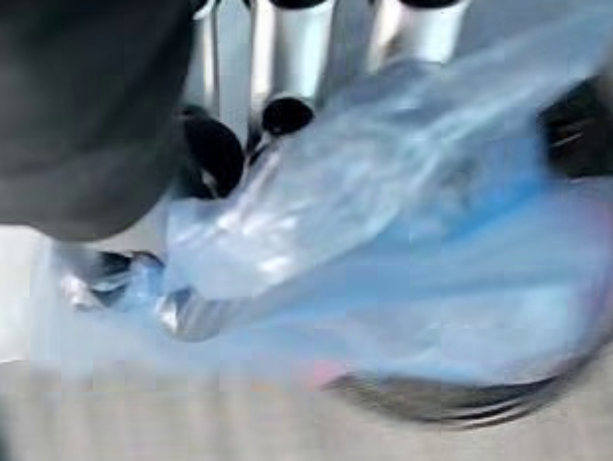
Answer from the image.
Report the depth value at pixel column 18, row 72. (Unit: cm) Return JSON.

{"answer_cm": 5.7}

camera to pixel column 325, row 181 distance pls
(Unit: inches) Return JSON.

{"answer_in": 4.8}

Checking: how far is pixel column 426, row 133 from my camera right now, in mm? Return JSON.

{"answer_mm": 129}

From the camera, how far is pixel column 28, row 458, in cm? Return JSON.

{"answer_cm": 111.1}

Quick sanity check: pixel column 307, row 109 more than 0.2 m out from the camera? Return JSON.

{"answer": false}

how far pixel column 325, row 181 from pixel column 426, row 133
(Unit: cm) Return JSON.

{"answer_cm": 2.2}

